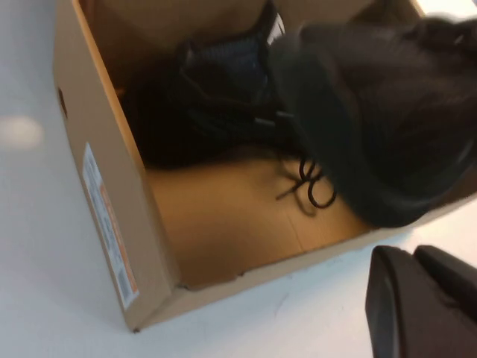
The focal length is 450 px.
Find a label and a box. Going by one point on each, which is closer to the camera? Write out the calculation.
Label: pixel (92, 175), depth ≈ 32.6 cm
Box: pixel (192, 236), depth ≈ 38.1 cm
Depths: 32.6 < 38.1
Closer to the camera: label
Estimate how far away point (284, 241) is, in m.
0.413
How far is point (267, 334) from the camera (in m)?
0.377
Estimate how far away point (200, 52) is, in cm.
35.7
